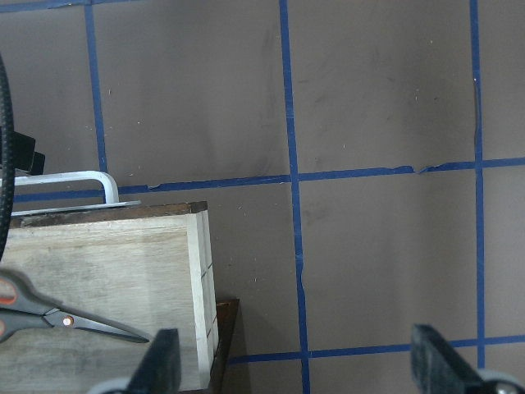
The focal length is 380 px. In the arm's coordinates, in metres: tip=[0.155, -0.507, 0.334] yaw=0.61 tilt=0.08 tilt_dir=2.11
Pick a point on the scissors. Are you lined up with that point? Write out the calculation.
Scissors: pixel (25, 309)
Going straight down, the gripper lands at: (274, 236)
Error right in the image ≈ -0.244 m
Error up in the image ≈ -0.051 m
Image right, in the arm's axes = (cos(yaw), sin(yaw)) = (cos(0.61), sin(0.61)) = (0.820, 0.573)
Image up, in the arm's axes = (-sin(yaw), cos(yaw)) = (-0.573, 0.820)
Move = error right × image right + error up × image up = -0.244 × (0.820, 0.573) + (-0.051) × (-0.573, 0.820) = (-0.171, -0.182) m
New position = tip + move = (0.155, -0.507) + (-0.171, -0.182) = (-0.016, -0.689) m
Length of the move = √((-0.171)² + (-0.182)²) = 0.250 m
Lined up (within 0.02 m)? 0.250 ≥ 0.02, so no
